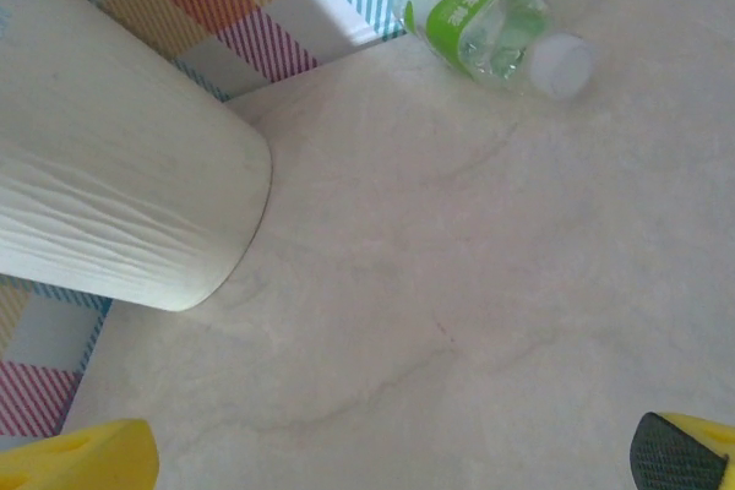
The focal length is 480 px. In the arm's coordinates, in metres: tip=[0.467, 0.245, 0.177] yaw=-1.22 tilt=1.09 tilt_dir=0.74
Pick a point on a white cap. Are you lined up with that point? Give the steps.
White cap: pixel (559, 56)
Where the gripper would land if it went straight down: (615, 484)
Offset right in the image ≈ 0.029 m, after correcting for the viewing angle (in raw pixels, the point is left of the landing spot)
Offset up in the image ≈ 0.204 m
Image right, in the arm's axes = (cos(yaw), sin(yaw)) = (cos(-1.22), sin(-1.22)) = (0.344, -0.939)
Image up, in the arm's axes = (-sin(yaw), cos(yaw)) = (0.939, 0.344)
Move = offset right × image right + offset up × image up = 0.029 × (0.344, -0.939) + 0.204 × (0.939, 0.344) = (0.202, 0.043) m
Target = tip + move = (0.467, 0.245) + (0.202, 0.043) = (0.669, 0.288) m
Distance to move = √(0.202² + 0.043²) = 0.207 m
Lined up (within 0.02 m)? 0.207 ≥ 0.02, so no
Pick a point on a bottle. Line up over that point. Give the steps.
Bottle: pixel (485, 20)
Where the gripper would land if it went straight down: (615, 484)
Offset right in the image ≈ -0.003 m
Offset up in the image ≈ 0.251 m
Image right, in the arm's axes = (cos(yaw), sin(yaw)) = (cos(-1.22), sin(-1.22)) = (0.344, -0.939)
Image up, in the arm's axes = (-sin(yaw), cos(yaw)) = (0.939, 0.344)
Move = offset right × image right + offset up × image up = -0.003 × (0.344, -0.939) + 0.251 × (0.939, 0.344) = (0.235, 0.089) m
Target = tip + move = (0.467, 0.245) + (0.235, 0.089) = (0.702, 0.334) m
Distance to move = √(0.235² + 0.089²) = 0.251 m
Lined up before the move (within 0.02 m)? 0.251 ≥ 0.02, so no
